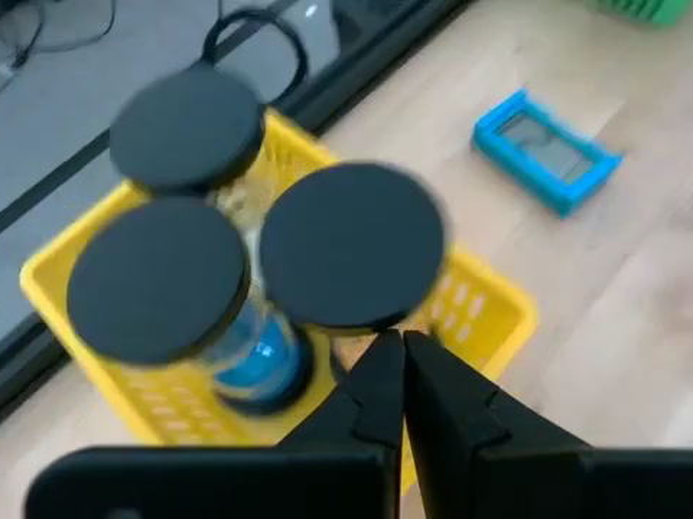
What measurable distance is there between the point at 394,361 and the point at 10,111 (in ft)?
6.064

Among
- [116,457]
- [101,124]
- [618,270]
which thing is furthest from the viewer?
[101,124]

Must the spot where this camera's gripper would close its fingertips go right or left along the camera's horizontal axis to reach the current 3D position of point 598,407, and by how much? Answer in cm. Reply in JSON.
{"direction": "right", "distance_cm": 8.5}

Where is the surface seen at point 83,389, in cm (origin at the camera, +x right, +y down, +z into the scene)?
(-11.7, 5.8, 20.9)

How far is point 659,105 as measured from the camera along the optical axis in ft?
0.763

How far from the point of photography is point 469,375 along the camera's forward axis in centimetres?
8.0

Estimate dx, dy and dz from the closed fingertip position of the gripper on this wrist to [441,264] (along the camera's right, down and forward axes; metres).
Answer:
(0.005, -0.019, -0.023)

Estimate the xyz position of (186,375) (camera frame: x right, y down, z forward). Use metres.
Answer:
(-0.066, 0.048, 0.195)

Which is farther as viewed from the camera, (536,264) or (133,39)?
(133,39)

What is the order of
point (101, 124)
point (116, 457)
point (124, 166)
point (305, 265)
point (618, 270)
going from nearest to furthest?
point (116, 457) < point (305, 265) < point (124, 166) < point (618, 270) < point (101, 124)

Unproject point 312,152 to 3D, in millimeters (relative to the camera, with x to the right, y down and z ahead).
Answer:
(-12, -40, 173)

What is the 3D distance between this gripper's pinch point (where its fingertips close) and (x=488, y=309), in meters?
0.051

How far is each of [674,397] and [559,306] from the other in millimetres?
53

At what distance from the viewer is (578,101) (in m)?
0.240

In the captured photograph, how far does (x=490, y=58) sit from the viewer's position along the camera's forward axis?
10.24 inches

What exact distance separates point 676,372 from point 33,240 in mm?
1456

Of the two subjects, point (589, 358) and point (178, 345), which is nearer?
point (178, 345)

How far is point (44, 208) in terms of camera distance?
4.281 ft

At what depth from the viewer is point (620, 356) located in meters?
0.183

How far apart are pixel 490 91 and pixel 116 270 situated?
8.44 inches

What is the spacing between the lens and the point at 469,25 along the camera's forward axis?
27.3cm

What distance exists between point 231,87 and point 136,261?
58 mm

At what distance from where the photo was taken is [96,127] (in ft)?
4.658

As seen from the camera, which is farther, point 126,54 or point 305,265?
point 126,54

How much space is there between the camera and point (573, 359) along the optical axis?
0.606ft

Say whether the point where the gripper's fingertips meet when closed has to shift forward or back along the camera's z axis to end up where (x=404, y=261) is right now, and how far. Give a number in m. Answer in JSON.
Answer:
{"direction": "back", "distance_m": 0.022}

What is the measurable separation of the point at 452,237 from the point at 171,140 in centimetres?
13.3
